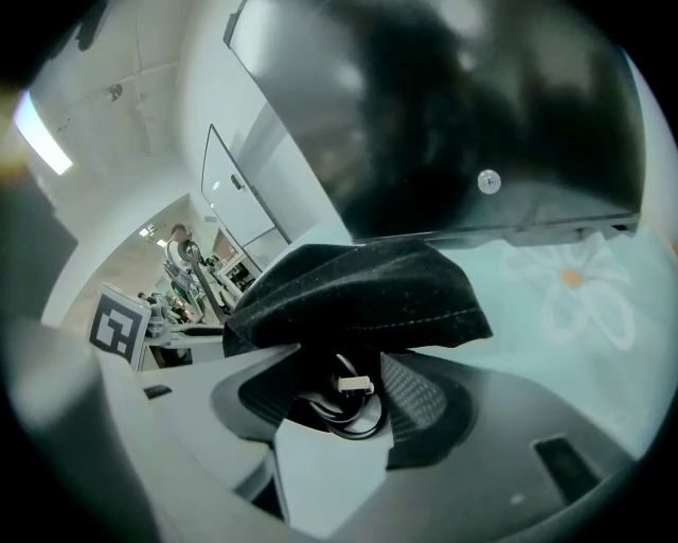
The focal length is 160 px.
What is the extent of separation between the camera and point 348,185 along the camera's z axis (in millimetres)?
198

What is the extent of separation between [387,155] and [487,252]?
15.0cm

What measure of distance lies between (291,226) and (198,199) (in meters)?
1.960

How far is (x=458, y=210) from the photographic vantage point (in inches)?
5.33

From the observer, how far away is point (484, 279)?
0.398ft

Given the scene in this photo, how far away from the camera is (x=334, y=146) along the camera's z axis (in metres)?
0.168

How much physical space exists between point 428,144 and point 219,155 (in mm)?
1347

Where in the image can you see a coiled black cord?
[344, 408]

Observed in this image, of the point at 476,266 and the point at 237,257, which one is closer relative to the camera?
the point at 476,266

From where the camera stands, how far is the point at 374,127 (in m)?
0.128

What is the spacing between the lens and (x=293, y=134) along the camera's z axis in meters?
0.182

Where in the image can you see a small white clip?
(355, 383)

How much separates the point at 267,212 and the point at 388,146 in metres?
1.037

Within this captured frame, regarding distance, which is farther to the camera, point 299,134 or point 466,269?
point 299,134

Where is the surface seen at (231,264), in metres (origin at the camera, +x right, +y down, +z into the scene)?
(-1.460, -0.051, 1.888)

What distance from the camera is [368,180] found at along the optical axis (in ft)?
0.580

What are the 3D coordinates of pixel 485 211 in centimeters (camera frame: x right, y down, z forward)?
(14.0, -5.5, 11.8)

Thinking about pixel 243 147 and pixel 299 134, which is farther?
pixel 243 147

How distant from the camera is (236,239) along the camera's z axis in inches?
68.73
